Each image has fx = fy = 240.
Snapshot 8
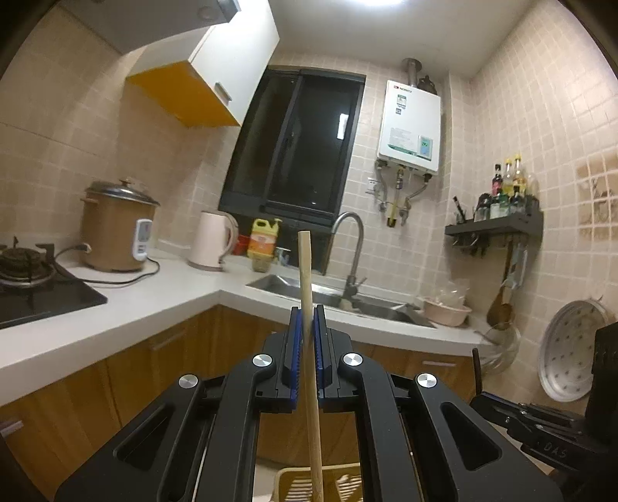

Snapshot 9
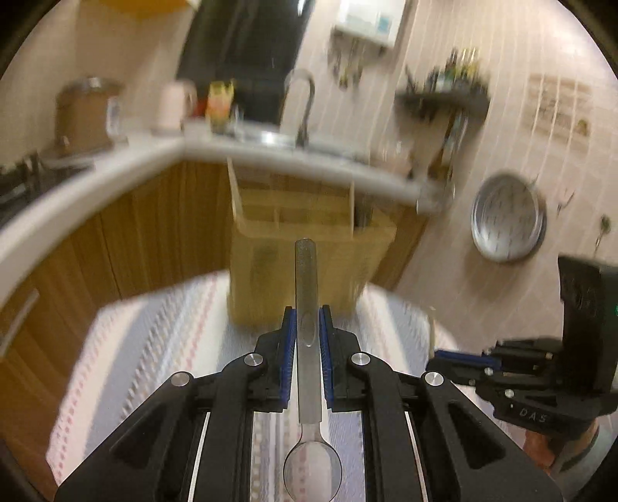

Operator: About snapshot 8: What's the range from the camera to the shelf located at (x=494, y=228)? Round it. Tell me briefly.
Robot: About 25 inches from the camera.
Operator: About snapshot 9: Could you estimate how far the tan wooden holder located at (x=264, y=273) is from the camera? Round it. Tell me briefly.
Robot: 10 inches or so.
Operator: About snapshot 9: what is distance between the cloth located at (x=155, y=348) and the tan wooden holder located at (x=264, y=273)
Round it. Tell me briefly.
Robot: About 6 inches.
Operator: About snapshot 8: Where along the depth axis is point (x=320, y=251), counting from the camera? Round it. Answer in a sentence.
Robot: It's roughly 52 inches from the lens.
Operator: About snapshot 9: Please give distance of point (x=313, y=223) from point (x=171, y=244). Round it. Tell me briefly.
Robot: About 28 inches.
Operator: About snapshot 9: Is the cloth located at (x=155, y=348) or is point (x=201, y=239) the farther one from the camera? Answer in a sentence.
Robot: Point (x=201, y=239) is more distant.
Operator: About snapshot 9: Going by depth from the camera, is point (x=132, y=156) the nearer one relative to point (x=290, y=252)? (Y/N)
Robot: N
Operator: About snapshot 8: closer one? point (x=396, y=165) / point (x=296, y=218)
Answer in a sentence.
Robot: Point (x=396, y=165) is the nearer one.
